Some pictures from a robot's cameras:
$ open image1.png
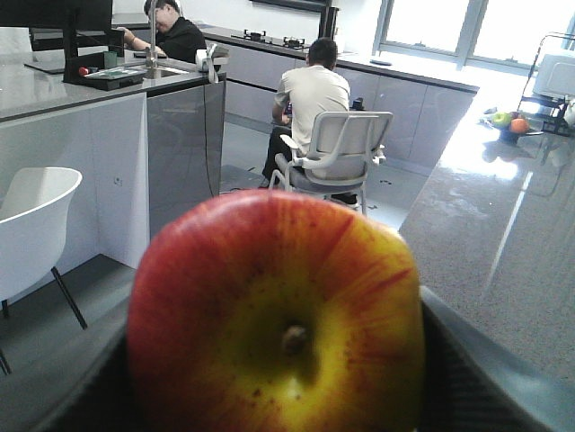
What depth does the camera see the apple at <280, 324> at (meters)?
0.1 m.
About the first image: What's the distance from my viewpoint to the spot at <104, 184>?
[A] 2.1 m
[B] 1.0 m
A
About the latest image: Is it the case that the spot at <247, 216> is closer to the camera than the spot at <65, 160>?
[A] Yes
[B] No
A
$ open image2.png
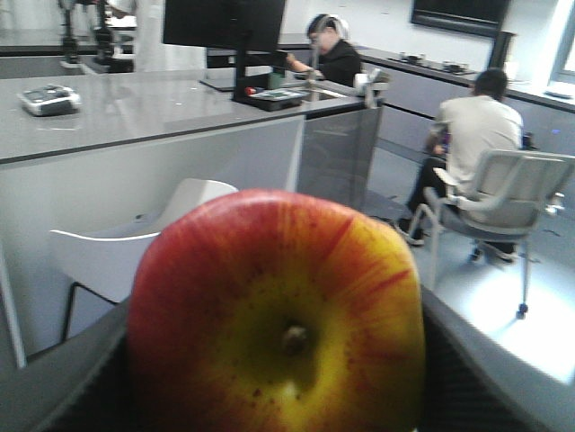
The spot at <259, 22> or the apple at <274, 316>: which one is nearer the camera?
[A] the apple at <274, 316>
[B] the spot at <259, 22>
A
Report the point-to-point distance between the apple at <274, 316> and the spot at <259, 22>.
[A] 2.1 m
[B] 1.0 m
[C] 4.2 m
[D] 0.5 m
A
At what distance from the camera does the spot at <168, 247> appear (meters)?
0.1 m.
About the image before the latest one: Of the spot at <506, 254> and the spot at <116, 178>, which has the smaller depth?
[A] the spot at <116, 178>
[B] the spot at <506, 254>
B
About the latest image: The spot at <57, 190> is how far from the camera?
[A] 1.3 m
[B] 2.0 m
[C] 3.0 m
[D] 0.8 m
A
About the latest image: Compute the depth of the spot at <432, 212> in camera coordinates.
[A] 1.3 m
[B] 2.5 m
B
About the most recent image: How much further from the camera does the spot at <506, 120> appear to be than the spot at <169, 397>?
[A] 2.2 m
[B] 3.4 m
A
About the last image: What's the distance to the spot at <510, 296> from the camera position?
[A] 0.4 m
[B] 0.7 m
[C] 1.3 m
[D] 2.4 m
D
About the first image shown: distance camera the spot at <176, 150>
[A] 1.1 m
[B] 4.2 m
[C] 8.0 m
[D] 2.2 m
D
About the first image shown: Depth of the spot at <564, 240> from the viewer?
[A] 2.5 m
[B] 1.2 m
B
